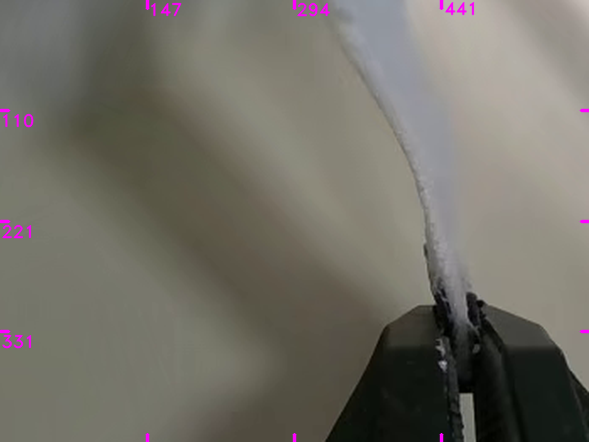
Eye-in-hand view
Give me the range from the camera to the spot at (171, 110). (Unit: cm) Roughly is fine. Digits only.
11
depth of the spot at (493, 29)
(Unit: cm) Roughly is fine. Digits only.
20
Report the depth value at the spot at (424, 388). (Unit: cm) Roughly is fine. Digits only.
7
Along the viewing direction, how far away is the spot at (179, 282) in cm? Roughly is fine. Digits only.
10
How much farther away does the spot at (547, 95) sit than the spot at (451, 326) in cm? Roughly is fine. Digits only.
12
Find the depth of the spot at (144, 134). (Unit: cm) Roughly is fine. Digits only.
11
